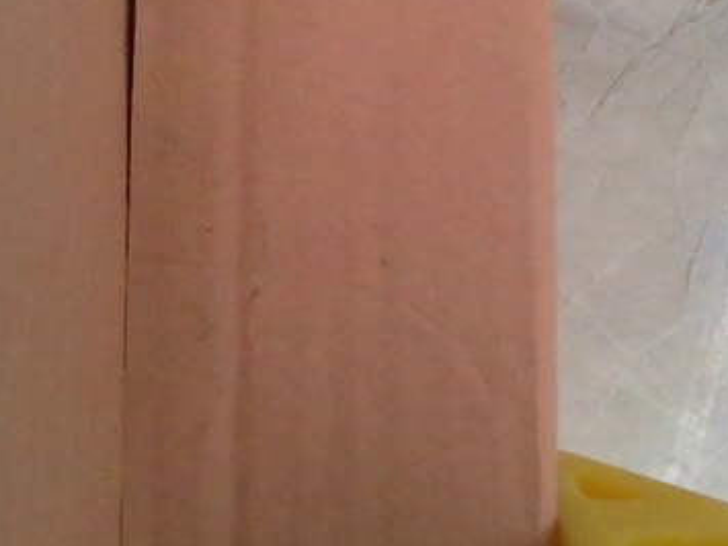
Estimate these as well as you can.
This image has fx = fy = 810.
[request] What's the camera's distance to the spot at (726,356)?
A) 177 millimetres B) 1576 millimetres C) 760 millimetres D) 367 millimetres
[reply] A) 177 millimetres
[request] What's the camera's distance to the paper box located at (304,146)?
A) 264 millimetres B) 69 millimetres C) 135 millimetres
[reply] B) 69 millimetres
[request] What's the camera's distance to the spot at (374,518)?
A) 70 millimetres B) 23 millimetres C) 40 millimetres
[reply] A) 70 millimetres
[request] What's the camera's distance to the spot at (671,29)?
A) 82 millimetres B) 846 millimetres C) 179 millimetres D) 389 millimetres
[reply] C) 179 millimetres
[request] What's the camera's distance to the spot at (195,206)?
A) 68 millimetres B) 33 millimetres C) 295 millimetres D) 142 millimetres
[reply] A) 68 millimetres
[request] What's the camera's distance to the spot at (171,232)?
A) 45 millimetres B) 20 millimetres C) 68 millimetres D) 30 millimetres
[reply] C) 68 millimetres
